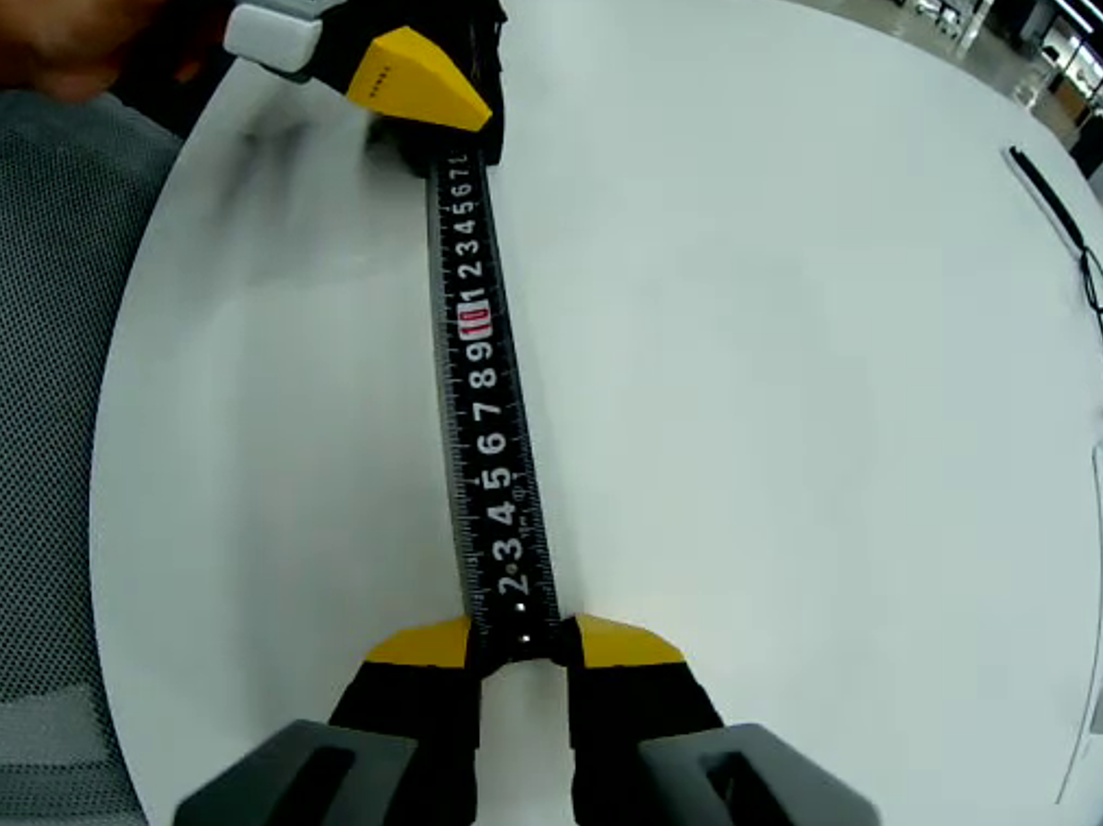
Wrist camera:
Is the black tape measure small enough across to fit a 0.9 cm opening? Format: JSON
Answer: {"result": false}
